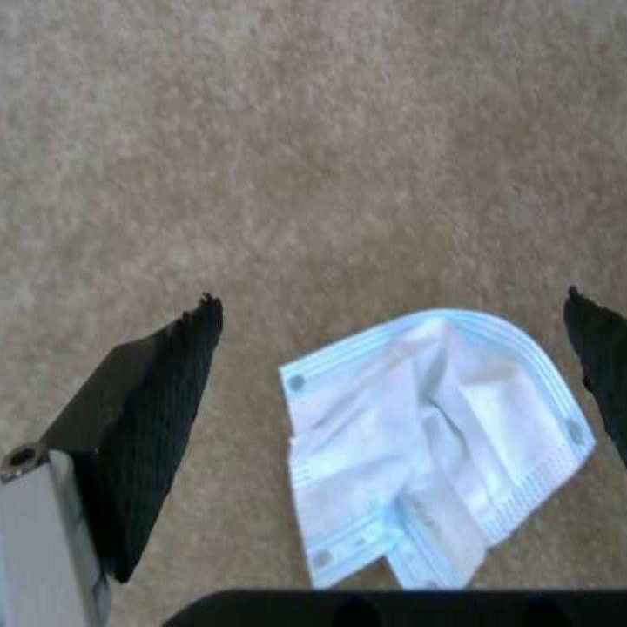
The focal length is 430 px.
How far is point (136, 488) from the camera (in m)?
0.079
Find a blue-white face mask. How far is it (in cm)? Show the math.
Pixel: (438, 425)
Opposite edges: (291, 481), (584, 419)
Size in the image = √((584 - 291)² + (481 - 419)²) = 299 px
True size ≈ 12.2 cm
Depth = focal length · true size / size in the image = 430 · 12.2 / 299 = 17.5 cm
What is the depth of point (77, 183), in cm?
25.5
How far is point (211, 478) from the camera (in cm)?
20.5
